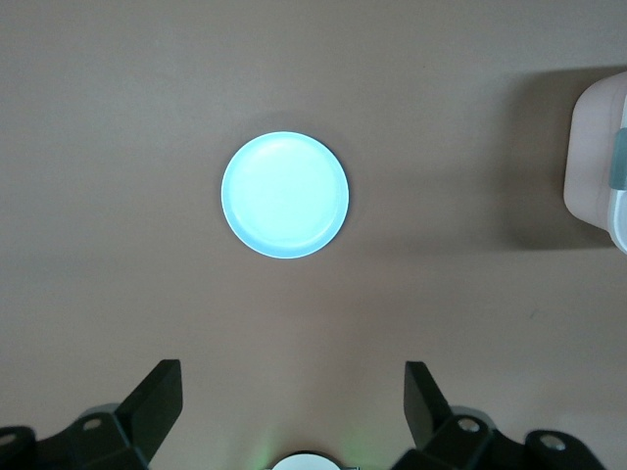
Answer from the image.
To line the gripper up with the blue plate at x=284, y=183, it should move 4cm left and 11cm up.
The forward distance from the fingertips along the tool axis to the blue plate is 41cm.
